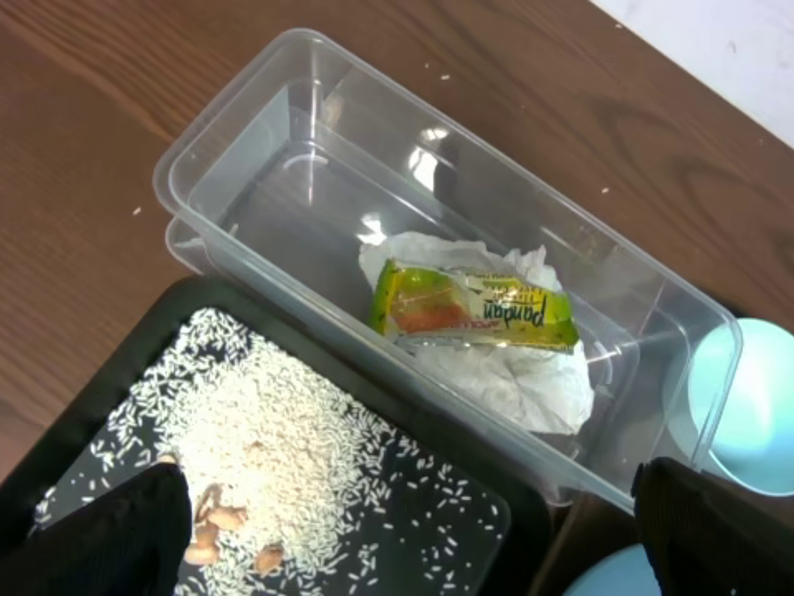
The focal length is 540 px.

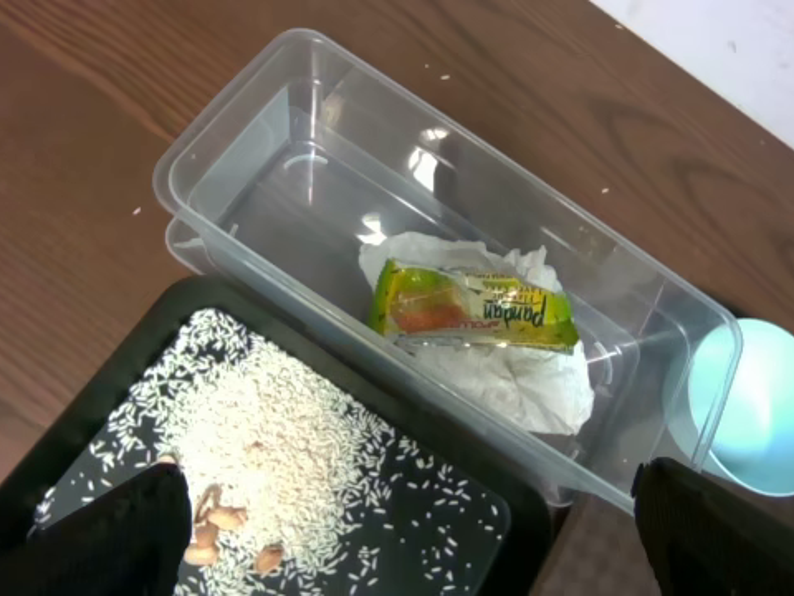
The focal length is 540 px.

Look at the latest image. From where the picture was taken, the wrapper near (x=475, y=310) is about 35 cm away.
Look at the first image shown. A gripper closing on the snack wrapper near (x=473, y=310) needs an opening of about 5 cm.
